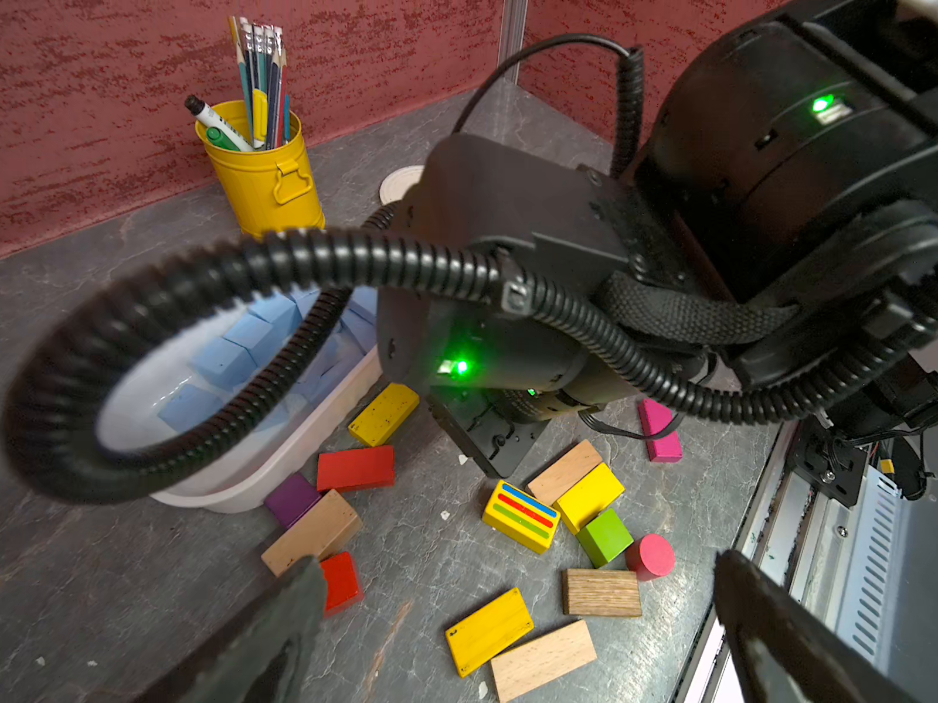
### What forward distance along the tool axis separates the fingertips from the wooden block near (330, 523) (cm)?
14.4 centimeters

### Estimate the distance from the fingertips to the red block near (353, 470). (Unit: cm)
27.5 centimeters

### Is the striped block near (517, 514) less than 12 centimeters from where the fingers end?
no

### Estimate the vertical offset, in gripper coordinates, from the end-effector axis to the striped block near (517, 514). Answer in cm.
16.8 centimeters down

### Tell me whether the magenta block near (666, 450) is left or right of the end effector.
right

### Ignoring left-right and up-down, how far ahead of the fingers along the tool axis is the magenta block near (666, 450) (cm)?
24.3 centimeters

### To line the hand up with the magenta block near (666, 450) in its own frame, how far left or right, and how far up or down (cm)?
14.5 centimeters right, 17.2 centimeters down

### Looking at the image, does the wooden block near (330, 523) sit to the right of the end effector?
no

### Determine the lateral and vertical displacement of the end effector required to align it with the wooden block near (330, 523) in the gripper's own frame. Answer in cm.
14.0 centimeters left, 15.2 centimeters down

